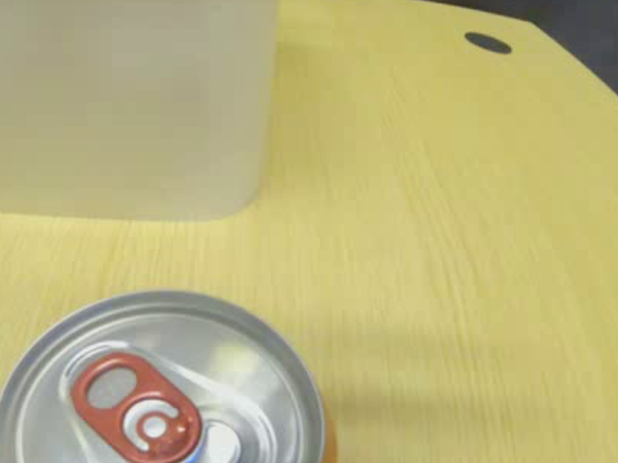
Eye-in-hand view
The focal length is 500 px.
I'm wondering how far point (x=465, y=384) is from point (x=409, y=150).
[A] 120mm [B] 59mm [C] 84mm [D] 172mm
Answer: D
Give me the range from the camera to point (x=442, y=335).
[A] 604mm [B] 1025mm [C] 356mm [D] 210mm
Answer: D
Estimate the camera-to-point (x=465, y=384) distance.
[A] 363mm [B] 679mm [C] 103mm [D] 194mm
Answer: D
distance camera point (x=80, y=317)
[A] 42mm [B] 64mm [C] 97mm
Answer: C
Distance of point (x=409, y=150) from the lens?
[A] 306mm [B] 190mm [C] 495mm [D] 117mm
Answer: A
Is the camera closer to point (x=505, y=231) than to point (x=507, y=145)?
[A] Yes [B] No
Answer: A
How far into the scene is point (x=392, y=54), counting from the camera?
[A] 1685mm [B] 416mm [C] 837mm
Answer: B
